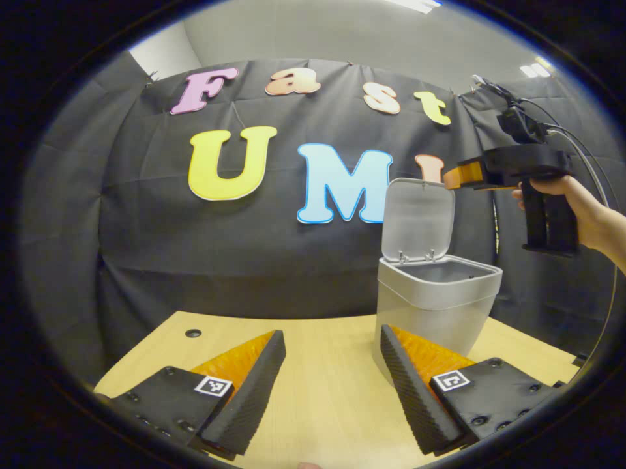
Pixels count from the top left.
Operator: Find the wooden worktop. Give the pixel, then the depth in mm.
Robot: (328, 384), 364 mm
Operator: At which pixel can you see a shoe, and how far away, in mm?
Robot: I'd need a view that shows the shoe, and this one doesn't.
